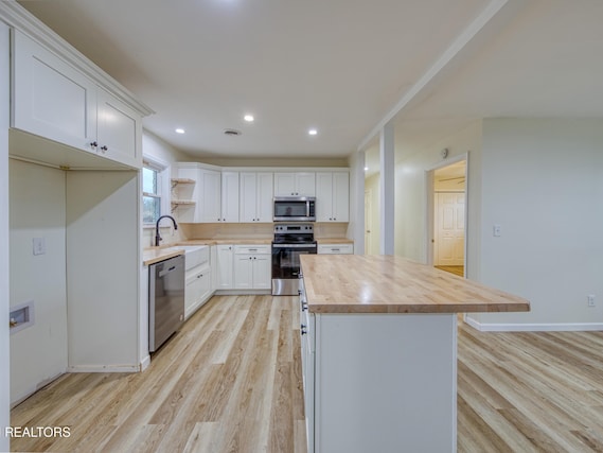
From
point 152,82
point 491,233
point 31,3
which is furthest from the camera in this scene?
point 491,233

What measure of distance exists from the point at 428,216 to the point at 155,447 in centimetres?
399

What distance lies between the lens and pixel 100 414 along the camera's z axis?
1.77 meters

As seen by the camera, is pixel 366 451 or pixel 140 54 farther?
pixel 140 54

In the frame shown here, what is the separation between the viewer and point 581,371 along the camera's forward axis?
207 centimetres

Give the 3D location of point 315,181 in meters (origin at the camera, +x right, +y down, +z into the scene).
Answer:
(0.26, -0.78, 4.67)

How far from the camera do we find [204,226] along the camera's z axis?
4928mm

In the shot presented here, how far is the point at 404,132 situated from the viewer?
338cm

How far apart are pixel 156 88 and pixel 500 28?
8.26 ft

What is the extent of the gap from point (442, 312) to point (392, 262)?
116 cm

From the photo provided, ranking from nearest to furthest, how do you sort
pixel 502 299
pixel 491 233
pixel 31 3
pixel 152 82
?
pixel 502 299 < pixel 31 3 < pixel 152 82 < pixel 491 233

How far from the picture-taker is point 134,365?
7.37 ft

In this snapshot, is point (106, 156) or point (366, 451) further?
point (106, 156)

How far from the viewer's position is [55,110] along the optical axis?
1.44m

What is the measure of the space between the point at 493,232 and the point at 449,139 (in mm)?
1384

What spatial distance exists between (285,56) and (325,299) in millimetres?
1663

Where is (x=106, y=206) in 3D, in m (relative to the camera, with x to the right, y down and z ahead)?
(-1.54, -0.16, 2.20)

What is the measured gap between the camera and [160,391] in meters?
1.98

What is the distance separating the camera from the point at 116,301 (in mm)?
2220

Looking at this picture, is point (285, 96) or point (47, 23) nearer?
point (47, 23)

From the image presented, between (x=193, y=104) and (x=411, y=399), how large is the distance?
291 centimetres

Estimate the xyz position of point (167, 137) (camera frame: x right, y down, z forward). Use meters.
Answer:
(-1.84, -1.23, 3.79)

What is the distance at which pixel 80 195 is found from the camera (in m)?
2.20
